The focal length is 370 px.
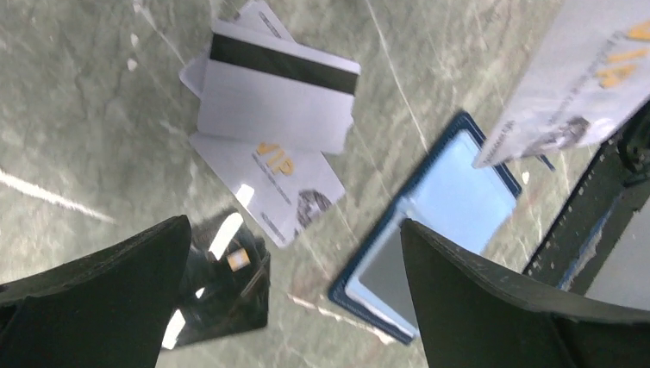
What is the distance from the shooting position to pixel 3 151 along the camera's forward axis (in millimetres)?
148

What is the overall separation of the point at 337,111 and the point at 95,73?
0.404ft

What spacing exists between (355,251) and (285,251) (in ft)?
0.170

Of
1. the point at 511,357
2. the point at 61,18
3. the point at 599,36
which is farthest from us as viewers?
the point at 61,18

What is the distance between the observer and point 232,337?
22.6 centimetres

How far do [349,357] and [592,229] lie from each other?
0.296 meters

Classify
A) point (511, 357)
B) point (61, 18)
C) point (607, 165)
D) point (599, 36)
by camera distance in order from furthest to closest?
point (607, 165) > point (61, 18) > point (599, 36) > point (511, 357)

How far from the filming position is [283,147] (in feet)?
0.675

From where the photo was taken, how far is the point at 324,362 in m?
0.269

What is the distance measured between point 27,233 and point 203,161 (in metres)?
0.084

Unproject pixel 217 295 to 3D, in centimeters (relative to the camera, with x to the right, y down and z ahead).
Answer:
(-6.1, 6.3, 20.8)

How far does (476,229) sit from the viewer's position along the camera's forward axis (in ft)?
0.958

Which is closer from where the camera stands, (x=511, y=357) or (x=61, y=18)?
(x=511, y=357)

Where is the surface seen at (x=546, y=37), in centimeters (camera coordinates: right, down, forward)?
(5.5, -3.7, 9.5)

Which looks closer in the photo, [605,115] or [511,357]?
[511,357]

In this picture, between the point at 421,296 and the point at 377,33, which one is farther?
the point at 377,33

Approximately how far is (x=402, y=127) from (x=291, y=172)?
8.2cm

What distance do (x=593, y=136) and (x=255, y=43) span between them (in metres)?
0.150

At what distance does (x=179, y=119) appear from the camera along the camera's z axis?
17.8cm

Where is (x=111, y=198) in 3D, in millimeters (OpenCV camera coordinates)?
(-102, 7, 173)

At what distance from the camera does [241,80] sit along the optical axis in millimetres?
185

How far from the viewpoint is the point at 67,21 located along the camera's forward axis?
5.79 inches

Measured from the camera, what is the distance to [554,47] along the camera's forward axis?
98 millimetres
